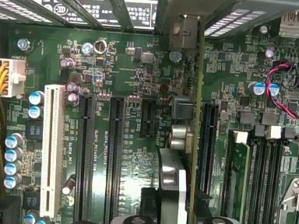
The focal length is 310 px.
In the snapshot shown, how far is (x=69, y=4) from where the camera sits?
13.1 cm

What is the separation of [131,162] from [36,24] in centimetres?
11.1

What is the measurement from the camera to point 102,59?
203mm

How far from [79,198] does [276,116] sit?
145mm

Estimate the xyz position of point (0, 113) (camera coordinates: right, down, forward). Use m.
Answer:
(-0.098, 0.001, 0.203)

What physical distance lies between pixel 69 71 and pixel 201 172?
11.2 centimetres

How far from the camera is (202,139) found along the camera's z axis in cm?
20.7

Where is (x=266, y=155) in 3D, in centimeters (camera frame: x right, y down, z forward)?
(8.0, 3.0, 20.9)

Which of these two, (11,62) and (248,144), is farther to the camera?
(248,144)

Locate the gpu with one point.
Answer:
[173, 191]

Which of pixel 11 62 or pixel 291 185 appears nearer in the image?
pixel 11 62

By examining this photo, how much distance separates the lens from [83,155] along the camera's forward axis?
0.689 ft

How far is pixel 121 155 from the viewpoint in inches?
8.30

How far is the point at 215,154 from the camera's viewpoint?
211mm

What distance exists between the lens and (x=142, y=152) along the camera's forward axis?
0.692 feet

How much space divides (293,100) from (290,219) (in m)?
0.085

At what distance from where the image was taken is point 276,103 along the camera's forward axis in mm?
188
